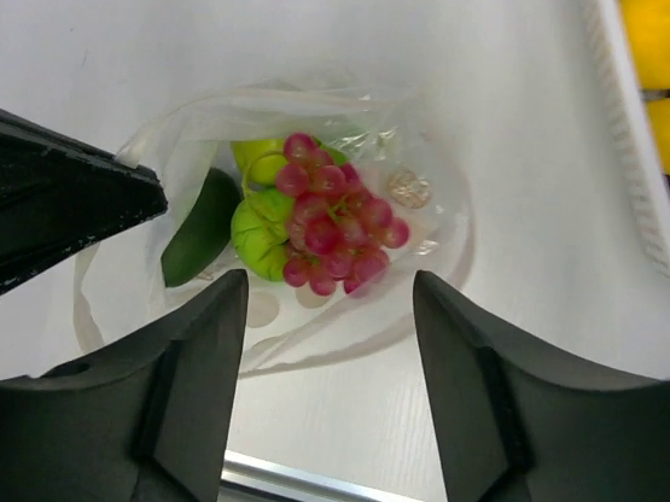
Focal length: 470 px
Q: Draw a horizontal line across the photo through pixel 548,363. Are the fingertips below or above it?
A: In the photo, the fingertips are above pixel 548,363.
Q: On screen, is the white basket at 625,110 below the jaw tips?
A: No.
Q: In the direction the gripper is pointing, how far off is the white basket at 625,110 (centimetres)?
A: The white basket at 625,110 is 14.6 cm ahead.
